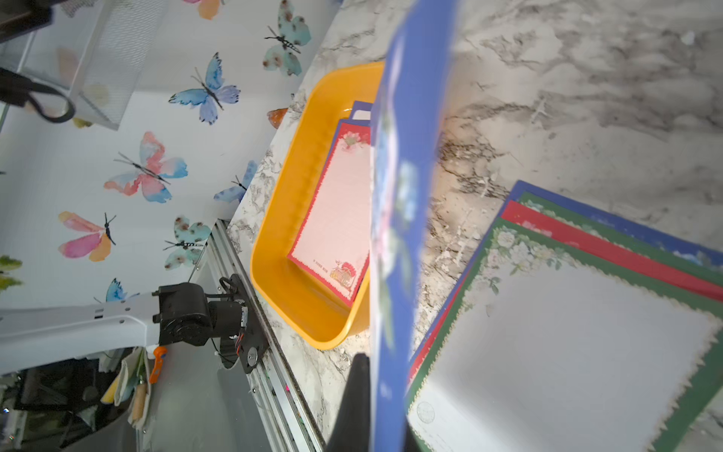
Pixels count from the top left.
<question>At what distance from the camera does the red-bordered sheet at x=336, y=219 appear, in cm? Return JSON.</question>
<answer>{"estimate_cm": 41.7}</answer>
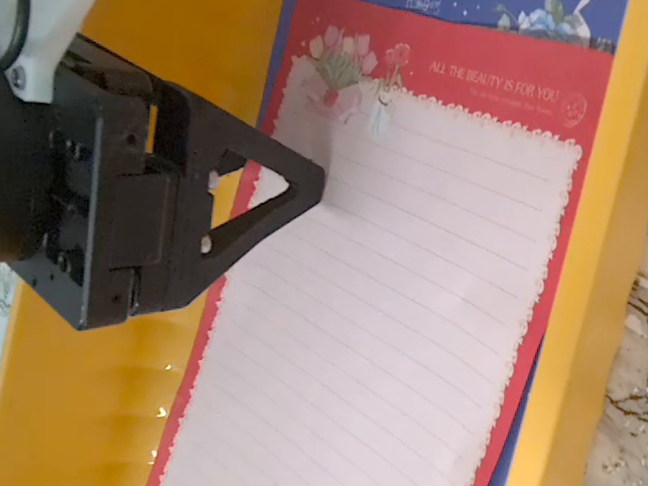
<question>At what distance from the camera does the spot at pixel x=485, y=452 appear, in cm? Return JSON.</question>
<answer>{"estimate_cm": 21.7}</answer>
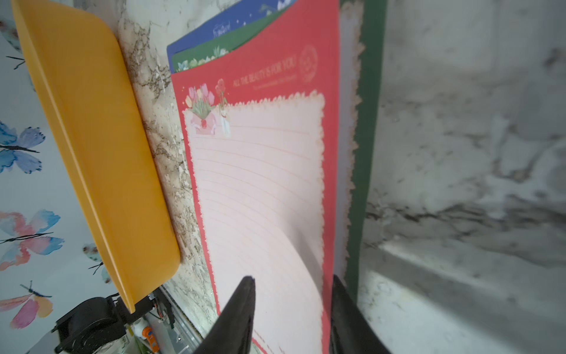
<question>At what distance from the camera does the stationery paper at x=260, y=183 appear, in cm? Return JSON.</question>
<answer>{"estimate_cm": 13.0}</answer>
